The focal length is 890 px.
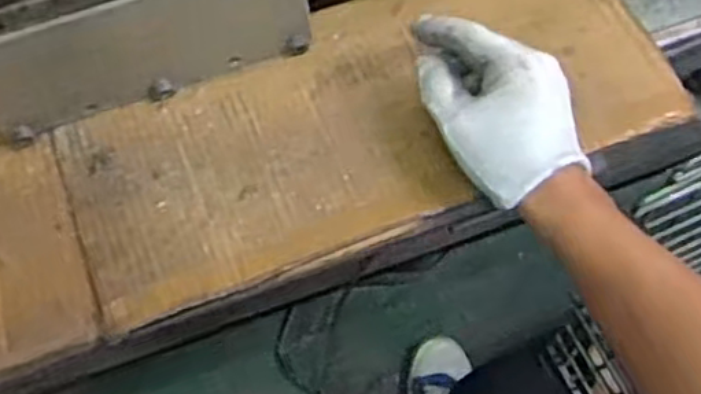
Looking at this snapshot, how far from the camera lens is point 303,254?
549 mm

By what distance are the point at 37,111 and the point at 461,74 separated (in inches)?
10.77

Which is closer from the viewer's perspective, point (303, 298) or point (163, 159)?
point (163, 159)

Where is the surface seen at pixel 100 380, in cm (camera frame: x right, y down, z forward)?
(-36.1, 26.8, 131.8)

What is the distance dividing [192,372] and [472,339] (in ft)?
1.366

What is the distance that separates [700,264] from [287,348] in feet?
1.962

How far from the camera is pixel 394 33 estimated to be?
63.5cm

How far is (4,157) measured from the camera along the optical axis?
2.016 feet

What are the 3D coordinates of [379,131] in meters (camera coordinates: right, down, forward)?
(0.020, -0.043, 0.597)

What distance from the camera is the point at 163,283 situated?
1.788ft

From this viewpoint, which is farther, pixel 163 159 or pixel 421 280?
pixel 421 280

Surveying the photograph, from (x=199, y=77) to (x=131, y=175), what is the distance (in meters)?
0.084

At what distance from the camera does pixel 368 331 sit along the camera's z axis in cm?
131.4

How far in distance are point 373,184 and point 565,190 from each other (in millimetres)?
123

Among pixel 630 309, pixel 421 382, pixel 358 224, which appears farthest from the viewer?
pixel 421 382

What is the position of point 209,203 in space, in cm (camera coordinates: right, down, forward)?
(-8.9, 0.5, 57.4)

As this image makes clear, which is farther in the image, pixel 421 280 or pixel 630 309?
pixel 421 280

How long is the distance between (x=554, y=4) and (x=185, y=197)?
0.298 m

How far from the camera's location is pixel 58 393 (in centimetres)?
130.7

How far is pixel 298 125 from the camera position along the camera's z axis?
1.970 ft

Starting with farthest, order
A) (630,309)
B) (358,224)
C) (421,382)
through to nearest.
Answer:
(421,382) → (358,224) → (630,309)

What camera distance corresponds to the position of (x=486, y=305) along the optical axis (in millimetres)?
1308

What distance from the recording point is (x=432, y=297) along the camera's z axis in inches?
51.99
